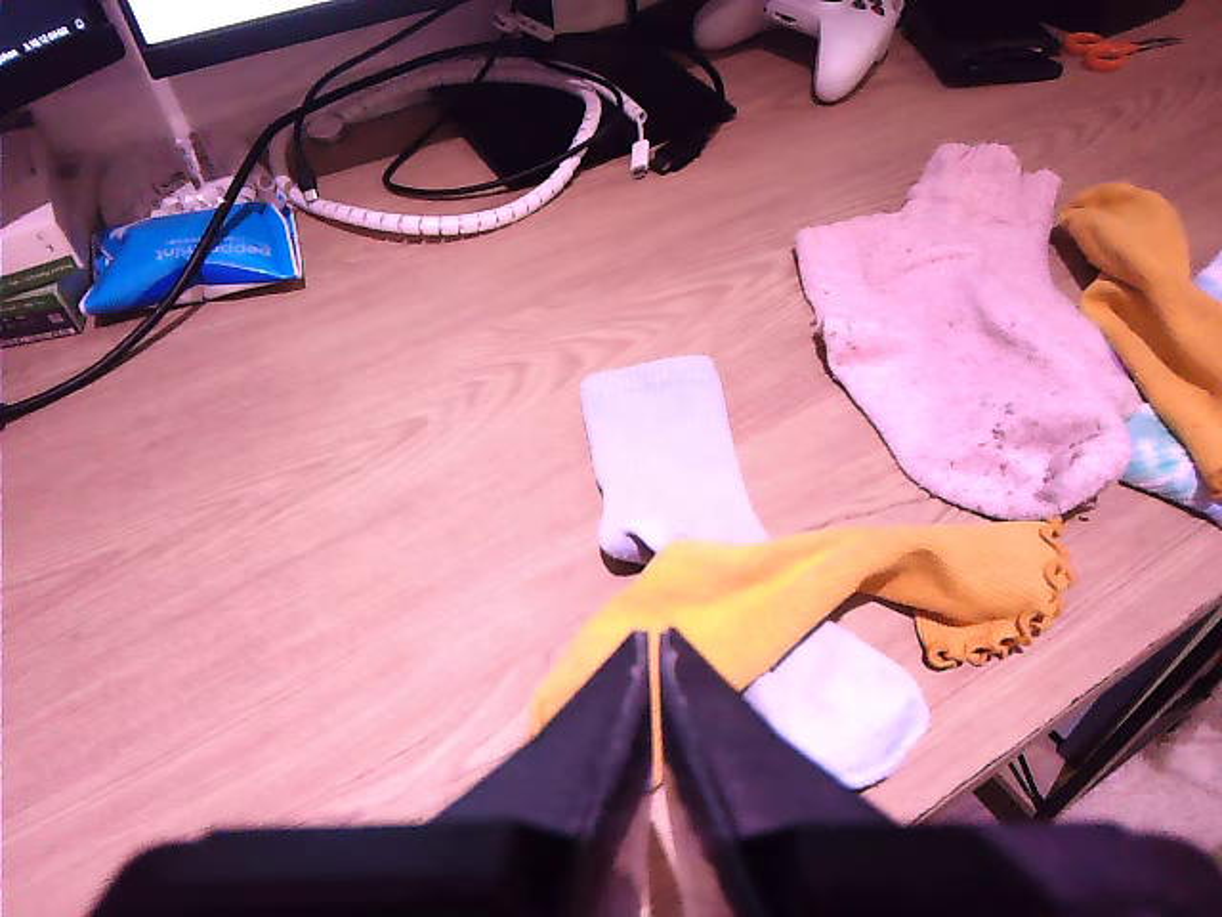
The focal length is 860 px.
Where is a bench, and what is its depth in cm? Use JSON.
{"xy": [327, 575], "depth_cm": 37.7}
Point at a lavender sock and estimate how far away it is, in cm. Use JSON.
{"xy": [669, 469], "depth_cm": 40.9}
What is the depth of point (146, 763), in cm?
32.6
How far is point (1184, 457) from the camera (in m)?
0.375
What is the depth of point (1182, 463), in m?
0.374
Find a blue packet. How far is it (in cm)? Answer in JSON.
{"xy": [182, 258], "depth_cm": 49.2}
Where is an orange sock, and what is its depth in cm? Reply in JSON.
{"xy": [802, 583], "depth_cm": 32.4}
